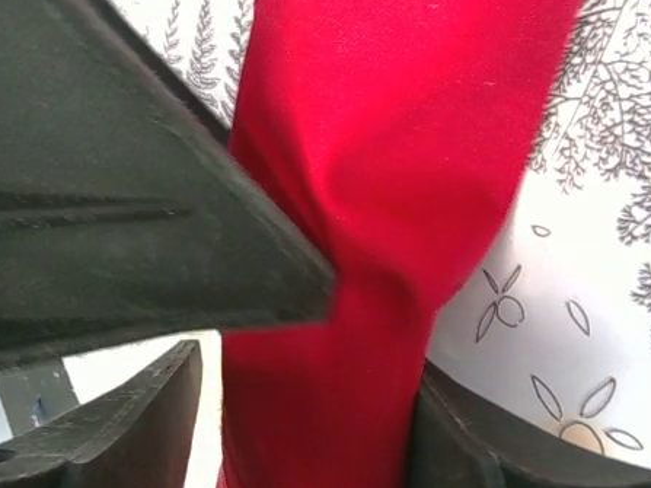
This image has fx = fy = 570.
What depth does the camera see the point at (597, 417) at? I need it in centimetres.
I'd estimate 11.9 centimetres.
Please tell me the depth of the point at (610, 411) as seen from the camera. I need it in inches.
The depth is 4.6 inches.
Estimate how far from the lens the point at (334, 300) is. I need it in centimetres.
Around 11.1 centimetres.
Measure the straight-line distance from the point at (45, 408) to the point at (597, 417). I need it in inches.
Just about 12.6 inches.
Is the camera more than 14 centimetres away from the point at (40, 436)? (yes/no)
no
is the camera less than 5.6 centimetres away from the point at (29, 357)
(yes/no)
no
